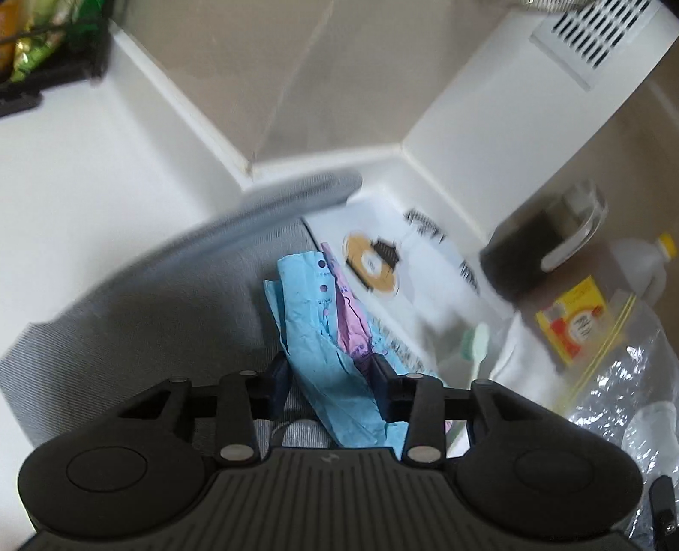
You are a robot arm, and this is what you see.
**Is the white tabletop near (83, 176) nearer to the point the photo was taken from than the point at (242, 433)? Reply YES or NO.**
NO

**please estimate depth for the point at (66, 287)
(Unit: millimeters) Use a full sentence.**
From where the picture was taken, the point at (66, 287) is about 136 millimeters away.

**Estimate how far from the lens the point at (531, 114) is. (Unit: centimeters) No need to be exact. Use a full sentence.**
The distance between the lens and the point at (531, 114) is 25 centimeters.

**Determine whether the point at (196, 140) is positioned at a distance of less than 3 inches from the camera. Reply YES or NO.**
NO

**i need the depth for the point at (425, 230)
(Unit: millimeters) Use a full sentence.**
The camera is separated from the point at (425, 230) by 348 millimeters.

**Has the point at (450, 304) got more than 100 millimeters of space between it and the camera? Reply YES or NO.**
YES

